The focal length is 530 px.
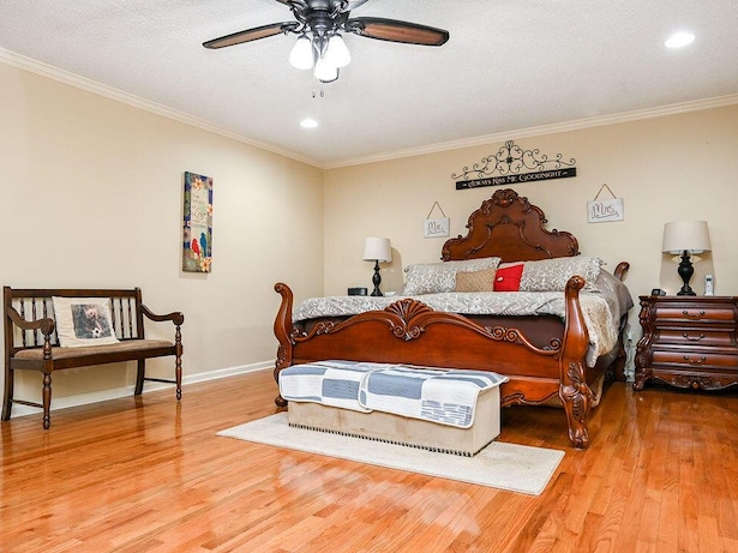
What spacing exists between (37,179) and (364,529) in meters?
3.35

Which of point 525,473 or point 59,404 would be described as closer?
point 525,473

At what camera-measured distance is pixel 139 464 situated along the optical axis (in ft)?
8.18

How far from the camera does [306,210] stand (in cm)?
630

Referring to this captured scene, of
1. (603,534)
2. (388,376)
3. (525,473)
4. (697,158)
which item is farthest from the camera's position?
(697,158)

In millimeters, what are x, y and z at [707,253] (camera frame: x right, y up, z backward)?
(2873, 194, -4557)

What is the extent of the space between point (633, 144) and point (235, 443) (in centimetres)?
427

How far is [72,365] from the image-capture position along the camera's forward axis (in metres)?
3.27

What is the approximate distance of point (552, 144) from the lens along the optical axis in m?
5.24

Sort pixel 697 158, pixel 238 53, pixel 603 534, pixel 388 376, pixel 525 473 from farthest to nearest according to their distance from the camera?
pixel 697 158 → pixel 238 53 → pixel 388 376 → pixel 525 473 → pixel 603 534

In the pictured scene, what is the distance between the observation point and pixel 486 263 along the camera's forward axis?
4972 mm

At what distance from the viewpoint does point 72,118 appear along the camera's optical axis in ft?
12.8

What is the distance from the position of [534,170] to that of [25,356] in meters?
4.55

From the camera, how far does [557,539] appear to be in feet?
5.60

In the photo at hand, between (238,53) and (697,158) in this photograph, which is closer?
(238,53)

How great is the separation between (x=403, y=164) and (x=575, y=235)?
6.73ft

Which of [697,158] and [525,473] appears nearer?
[525,473]

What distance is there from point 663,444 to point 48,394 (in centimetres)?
347

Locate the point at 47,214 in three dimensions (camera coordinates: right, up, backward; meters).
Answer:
(-2.27, 0.44, -3.74)

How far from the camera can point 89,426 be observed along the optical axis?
3244 millimetres

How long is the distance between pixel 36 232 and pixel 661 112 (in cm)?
513

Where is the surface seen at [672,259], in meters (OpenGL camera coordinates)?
(2.65, 0.15, -4.68)

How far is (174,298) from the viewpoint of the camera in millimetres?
4639
